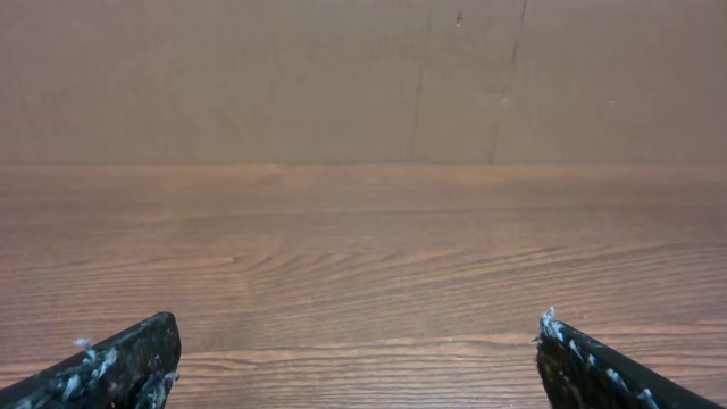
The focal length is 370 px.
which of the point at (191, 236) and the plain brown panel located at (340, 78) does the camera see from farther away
the plain brown panel located at (340, 78)
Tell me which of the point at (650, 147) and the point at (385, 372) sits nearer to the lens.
the point at (385, 372)
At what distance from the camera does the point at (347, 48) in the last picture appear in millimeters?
547 millimetres
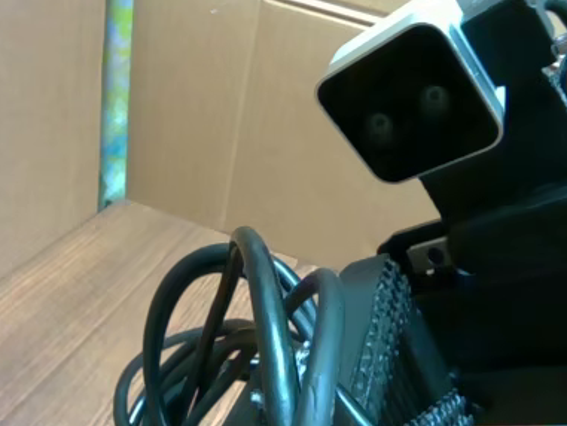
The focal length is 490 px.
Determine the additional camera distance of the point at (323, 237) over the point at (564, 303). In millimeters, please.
728 millimetres
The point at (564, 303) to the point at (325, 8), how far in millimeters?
649 millimetres
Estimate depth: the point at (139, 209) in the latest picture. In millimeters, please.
941 millimetres
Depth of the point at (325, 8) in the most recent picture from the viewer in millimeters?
696 millimetres
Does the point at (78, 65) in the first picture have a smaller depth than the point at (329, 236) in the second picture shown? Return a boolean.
true
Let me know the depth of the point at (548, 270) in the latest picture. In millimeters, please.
131 millimetres
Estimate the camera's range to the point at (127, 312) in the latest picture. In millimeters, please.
714 millimetres
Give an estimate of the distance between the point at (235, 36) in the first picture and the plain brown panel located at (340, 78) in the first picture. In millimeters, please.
160 millimetres
